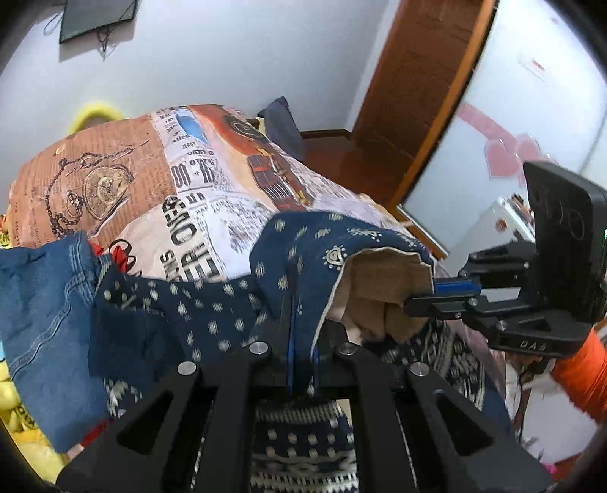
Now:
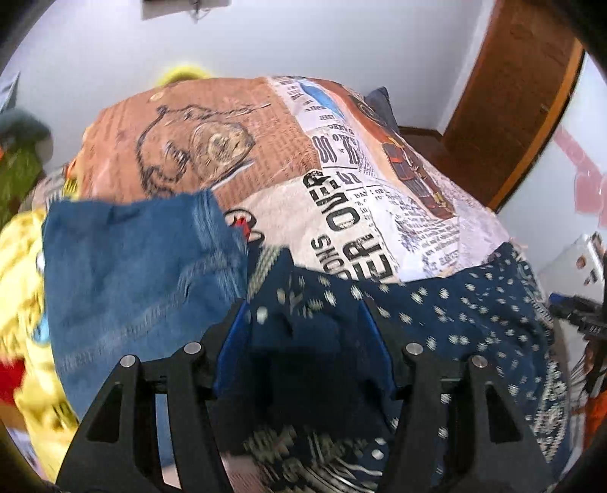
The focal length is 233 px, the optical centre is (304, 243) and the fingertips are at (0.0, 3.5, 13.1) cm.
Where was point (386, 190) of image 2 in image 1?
[229, 201]
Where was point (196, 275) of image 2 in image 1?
[70, 290]
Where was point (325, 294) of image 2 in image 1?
[151, 292]
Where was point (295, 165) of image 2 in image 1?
[155, 195]
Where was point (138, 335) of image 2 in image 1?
[50, 337]
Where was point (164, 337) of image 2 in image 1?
[62, 335]
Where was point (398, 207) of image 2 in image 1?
[234, 214]
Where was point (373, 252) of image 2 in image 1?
[202, 258]
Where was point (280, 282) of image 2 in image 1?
[108, 287]
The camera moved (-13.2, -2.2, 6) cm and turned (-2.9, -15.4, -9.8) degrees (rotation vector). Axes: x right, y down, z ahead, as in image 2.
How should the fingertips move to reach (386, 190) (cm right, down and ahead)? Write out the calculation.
Match in image 1: (229, 201)
Lens distortion: too large to triangulate
Estimated depth: about 33.0 cm
Right of the camera: about 12.3 cm
Down from the camera: about -8.1 cm
From the fingertips = (right, down, depth) - fingertips = (12.3, -8.1, 33.0) - (0.0, 3.5, 13.1) = (12.3, -11.6, 19.9) cm
Between the fingers? no
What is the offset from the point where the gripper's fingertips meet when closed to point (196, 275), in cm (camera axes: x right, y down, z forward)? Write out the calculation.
Match in image 1: (70, 290)
Lens distortion: large, but it mostly cancels out here
Without the rotation = (70, 290) rotated by (2.9, 15.4, 9.8) degrees = (169, 242)
Parallax in y = 242 - 275 = -33 px
Pixels from centre = 242 - 243 = -1 px
Depth = (focal length * move down - pixels from centre * move ahead) / parallax = (233 * (-2.2) - (-1) * 6) / (-33) = (-512.6 - (-6)) / (-33) = -506.6 / (-33) = 15.4 cm
Right of the camera: about -7.8 cm
Down from the camera: about 2.3 cm
From the fingertips = (right, down, depth) - fingertips = (-7.8, 2.3, 15.4) - (0.0, 3.5, 13.1) = (-7.8, -1.2, 2.3) cm
Between the fingers? no
